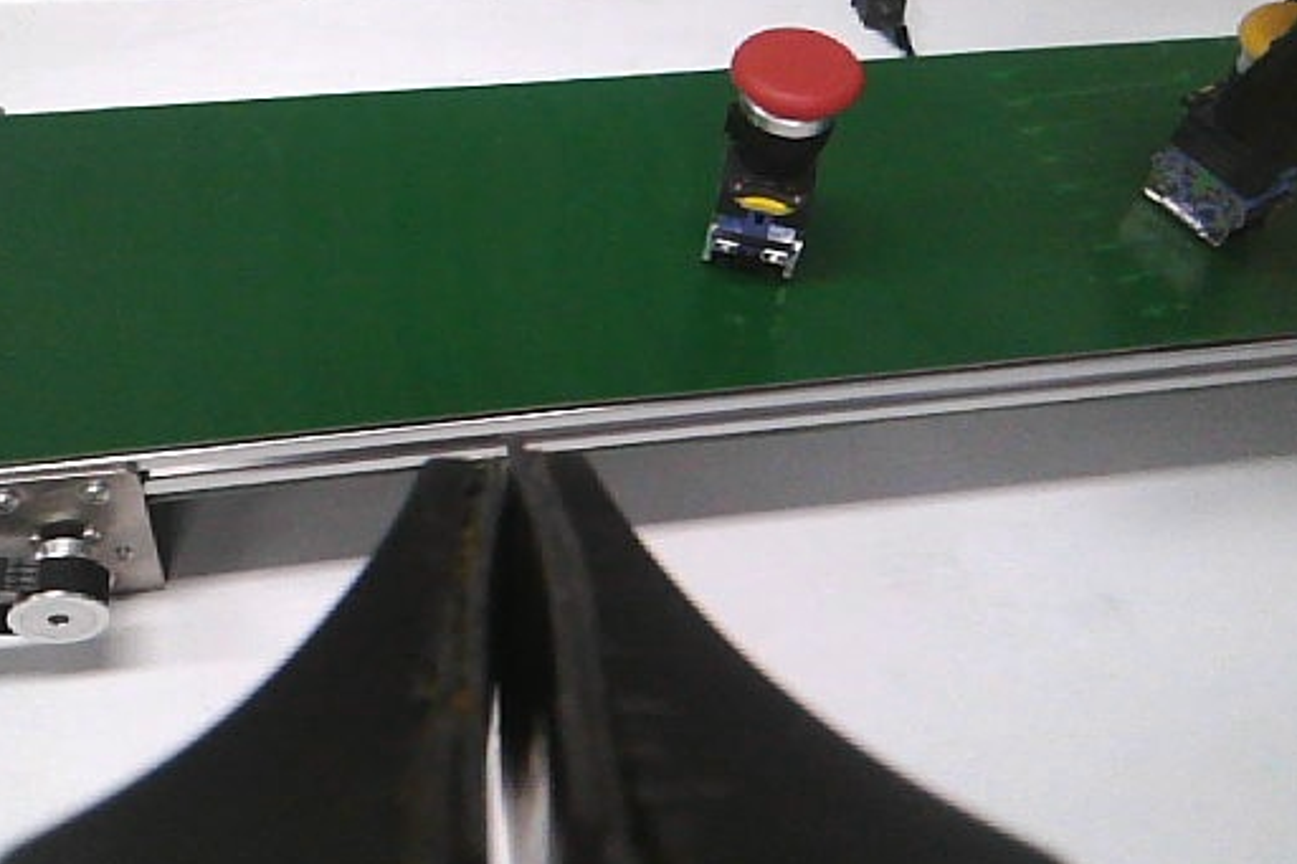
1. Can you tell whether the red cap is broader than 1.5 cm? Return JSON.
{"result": true}
